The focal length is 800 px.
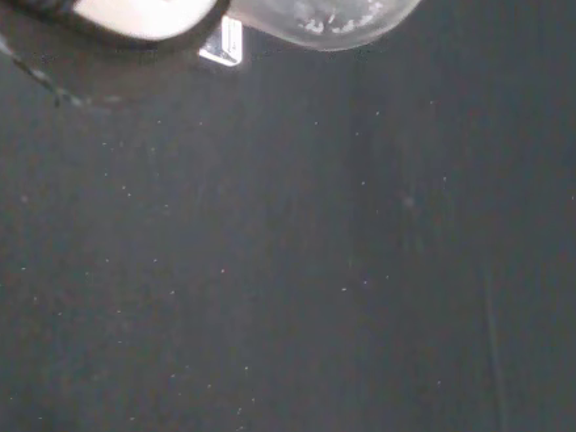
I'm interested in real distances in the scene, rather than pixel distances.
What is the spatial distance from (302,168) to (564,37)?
40.1 centimetres

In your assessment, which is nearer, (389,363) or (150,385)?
(150,385)

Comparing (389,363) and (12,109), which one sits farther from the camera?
(389,363)

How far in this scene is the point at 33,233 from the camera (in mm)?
335

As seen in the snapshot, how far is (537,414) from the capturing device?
1.947ft

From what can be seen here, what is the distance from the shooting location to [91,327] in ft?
1.133

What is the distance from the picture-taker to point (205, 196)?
1.323 ft

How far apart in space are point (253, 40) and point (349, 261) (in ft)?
0.455

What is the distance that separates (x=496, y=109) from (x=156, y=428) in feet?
1.288

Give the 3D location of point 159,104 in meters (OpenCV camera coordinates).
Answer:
(-0.062, -0.054, 0.393)

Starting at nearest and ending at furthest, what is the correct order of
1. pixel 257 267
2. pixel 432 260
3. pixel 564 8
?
1. pixel 257 267
2. pixel 432 260
3. pixel 564 8

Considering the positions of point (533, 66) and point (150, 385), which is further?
point (533, 66)

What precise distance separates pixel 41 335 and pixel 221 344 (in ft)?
0.309

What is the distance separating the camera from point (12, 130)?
0.337 metres

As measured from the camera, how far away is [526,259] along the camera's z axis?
62.3 centimetres

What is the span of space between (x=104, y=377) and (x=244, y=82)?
17.8cm

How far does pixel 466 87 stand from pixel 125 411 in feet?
1.222

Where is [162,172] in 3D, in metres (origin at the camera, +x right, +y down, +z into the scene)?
(-0.060, -0.021, 0.387)

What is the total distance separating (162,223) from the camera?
381 millimetres

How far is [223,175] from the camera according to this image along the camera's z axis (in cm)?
41.4

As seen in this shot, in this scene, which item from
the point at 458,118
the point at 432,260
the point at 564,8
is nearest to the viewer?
the point at 432,260

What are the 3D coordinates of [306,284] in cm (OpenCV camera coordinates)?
(1.0, 3.8, 44.3)

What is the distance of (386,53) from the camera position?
537 millimetres
